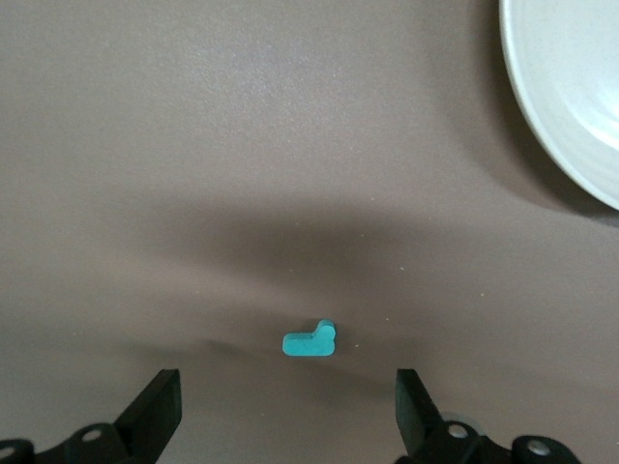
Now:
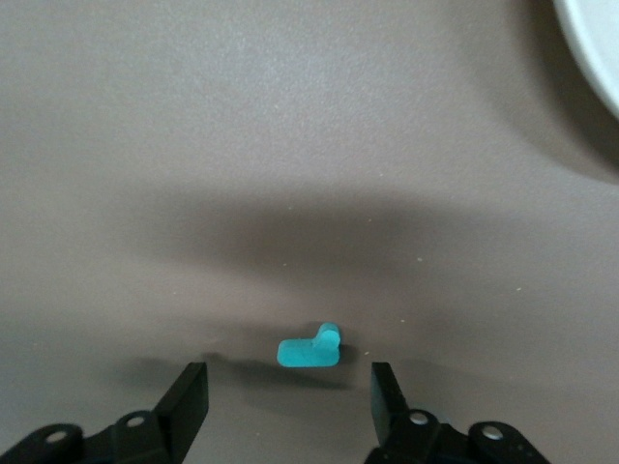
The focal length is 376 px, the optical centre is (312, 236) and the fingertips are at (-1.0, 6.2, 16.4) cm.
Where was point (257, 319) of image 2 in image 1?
[260, 314]
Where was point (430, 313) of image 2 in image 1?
[411, 313]
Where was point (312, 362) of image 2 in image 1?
[312, 352]
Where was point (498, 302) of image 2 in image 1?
[467, 305]
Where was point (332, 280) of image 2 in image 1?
[328, 284]
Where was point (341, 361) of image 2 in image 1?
[336, 351]
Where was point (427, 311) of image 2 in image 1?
[408, 312]
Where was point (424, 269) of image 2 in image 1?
[405, 276]
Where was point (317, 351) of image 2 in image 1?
[316, 343]
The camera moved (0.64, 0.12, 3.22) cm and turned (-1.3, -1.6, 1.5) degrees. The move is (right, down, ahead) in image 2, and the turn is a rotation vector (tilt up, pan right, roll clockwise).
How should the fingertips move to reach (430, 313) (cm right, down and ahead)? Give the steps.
Match in image 1: (411, 313)
Lens distortion: small
With the camera's turn undone = (411, 313) rotated by (1.3, 1.6, -1.5) degrees = (424, 302)
Parallax in y = 302 − 313 = -11 px
Pixels from centre = 302 − 236 = 66 px
Depth = (focal length × move down − pixels from centre × move ahead) / parallax = (376 × 0.12 − 66 × 3.22) / (-11) = (45.12 − 212.52) / (-11) = -167.4 / (-11) = 15.2 cm
Right of the camera = (x − centre x) × depth / focal length = (430 − 312) × 15.2 / 376 = 4.8 cm
Down from the camera = (y − centre y) × depth / focal length = (313 − 236) × 15.2 / 376 = 3.1 cm
Offset = (right, down, depth) − fingertips = (4.8, 3.1, 15.2) − (-1.0, 6.2, 16.4) = (5.8, -3.1, -1.2) cm
If I closed now, would that point be between the fingertips? no
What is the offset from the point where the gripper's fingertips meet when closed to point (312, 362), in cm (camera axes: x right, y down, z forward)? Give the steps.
Match in image 1: (312, 352)
Lens distortion: small
With the camera's turn undone = (312, 352) rotated by (1.3, 1.6, -1.5) degrees = (325, 343)
Parallax in y = 343 − 362 = -19 px
Pixels from centre = 343 − 236 = 107 px
Depth = (focal length × move down − pixels from centre × move ahead) / parallax = (376 × 0.12 − 107 × 3.22) / (-19) = (45.12 − 344.54) / (-19) = -299.42 / (-19) = 15.8 cm
Right of the camera = (x − centre x) × depth / focal length = (312 − 312) × 15.8 / 376 = 0.0 cm
Down from the camera = (y − centre y) × depth / focal length = (362 − 236) × 15.8 / 376 = 5.3 cm
Offset = (right, down, depth) − fingertips = (0.0, 5.3, 15.8) − (-1.0, 6.2, 16.4) = (1.0, -0.9, -0.6) cm
If I closed now, would that point be between the fingertips? yes
